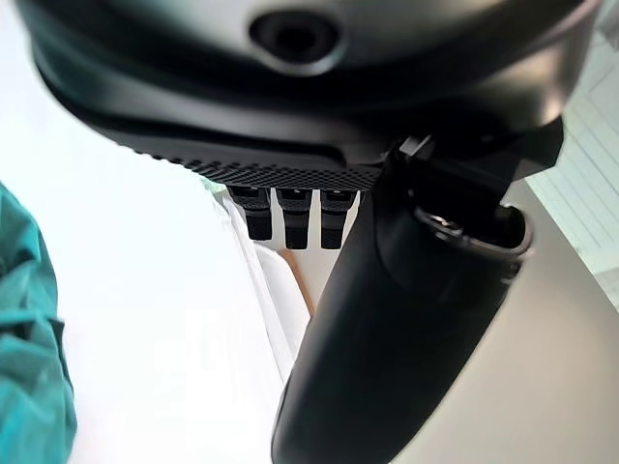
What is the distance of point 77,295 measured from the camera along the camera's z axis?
0.283m

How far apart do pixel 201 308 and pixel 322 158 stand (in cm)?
54.0

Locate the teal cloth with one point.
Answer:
(30, 339)

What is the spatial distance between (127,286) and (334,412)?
37.7 cm

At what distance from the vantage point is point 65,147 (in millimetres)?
363

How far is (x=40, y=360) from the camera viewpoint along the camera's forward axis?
163mm

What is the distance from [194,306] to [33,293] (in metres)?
0.331

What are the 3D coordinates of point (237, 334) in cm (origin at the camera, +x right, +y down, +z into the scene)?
(-19.1, 20.4, 65.3)

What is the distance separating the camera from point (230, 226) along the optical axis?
1.066m

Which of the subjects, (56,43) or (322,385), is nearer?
(56,43)

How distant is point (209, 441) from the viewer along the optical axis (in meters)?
0.383

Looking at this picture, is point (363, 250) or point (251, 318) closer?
point (363, 250)

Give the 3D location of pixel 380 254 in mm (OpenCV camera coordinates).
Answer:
(12, 2, 60)

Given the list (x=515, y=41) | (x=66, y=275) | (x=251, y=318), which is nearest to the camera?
(x=515, y=41)

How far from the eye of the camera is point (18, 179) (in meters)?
0.272

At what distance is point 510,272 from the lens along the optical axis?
2.23 inches

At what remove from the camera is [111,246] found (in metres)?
0.365
